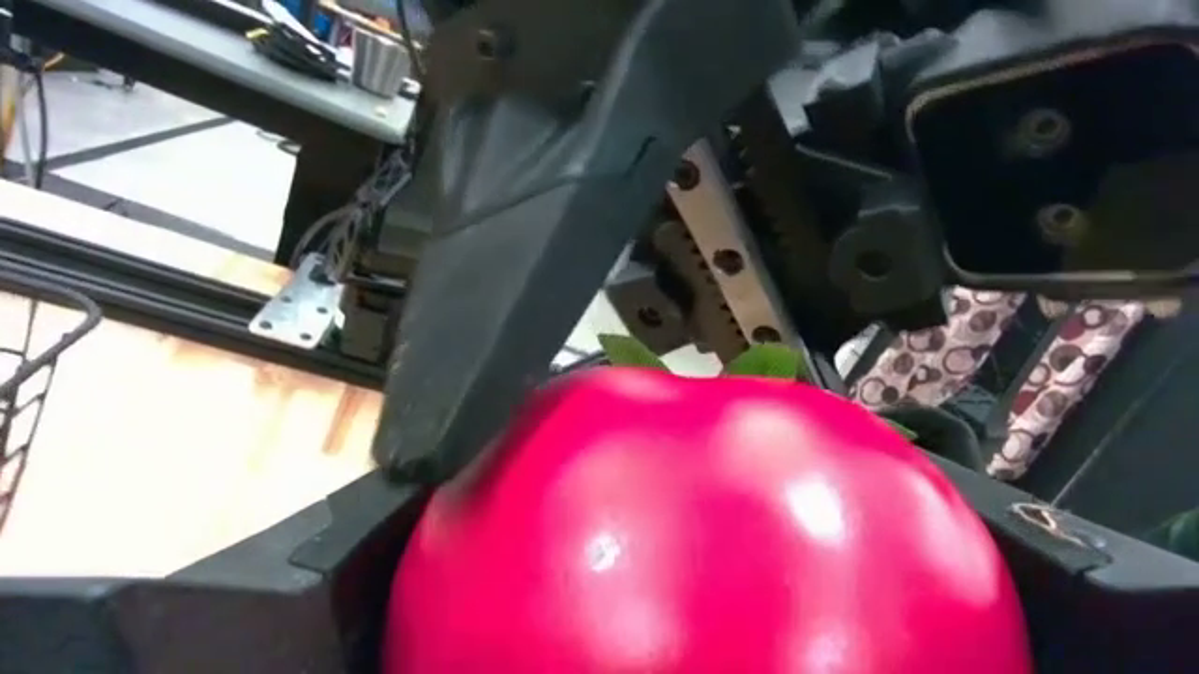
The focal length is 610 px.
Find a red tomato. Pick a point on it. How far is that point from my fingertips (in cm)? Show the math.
Where the fingertips would meet: pixel (661, 449), depth: about 11.0 cm
Red tomato: pixel (701, 525), depth: about 5.6 cm
Ahead = object depth - fingertip depth = 5.6 - 11.0 = -5.4 cm
Right of the fingertips: about -0.1 cm
Down from the fingertips: about -0.2 cm
Distance = sqrt(ahead^2 + right^2 + down^2) = sqrt((-5.4)^2 + (-0.1)^2 + (-0.2)^2) = 5.4 cm
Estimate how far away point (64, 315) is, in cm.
42.7
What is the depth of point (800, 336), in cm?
13.4
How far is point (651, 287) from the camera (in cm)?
13.5
